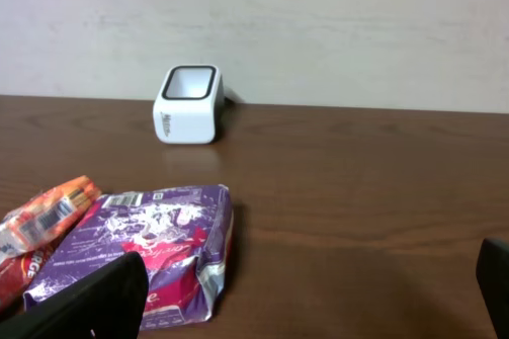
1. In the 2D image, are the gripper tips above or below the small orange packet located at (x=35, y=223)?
below
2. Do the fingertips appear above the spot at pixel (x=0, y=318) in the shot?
yes
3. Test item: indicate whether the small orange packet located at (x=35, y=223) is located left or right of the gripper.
left
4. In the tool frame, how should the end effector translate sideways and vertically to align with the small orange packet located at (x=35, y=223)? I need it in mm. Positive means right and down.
-216, 87
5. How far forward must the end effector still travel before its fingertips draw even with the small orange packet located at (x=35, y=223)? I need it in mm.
142
